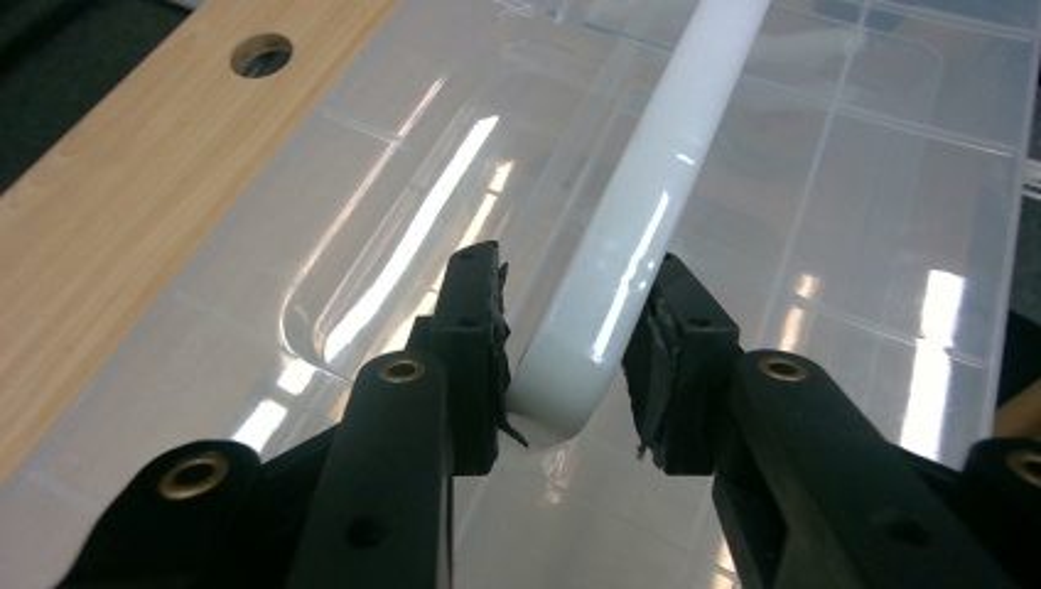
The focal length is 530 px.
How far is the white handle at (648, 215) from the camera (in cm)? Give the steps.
True span ≈ 1.4 cm
Opposite edges: (605, 194), (673, 227)
Span in pixels = √((673 - 605)² + (227 - 194)²) = 76 px
Distance from the camera = focal length × true span / span in pixels = 530 × 1.4 / 76 = 9.8 cm
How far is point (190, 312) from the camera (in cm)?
32.6
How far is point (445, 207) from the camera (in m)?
0.348
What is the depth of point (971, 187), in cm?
34.0
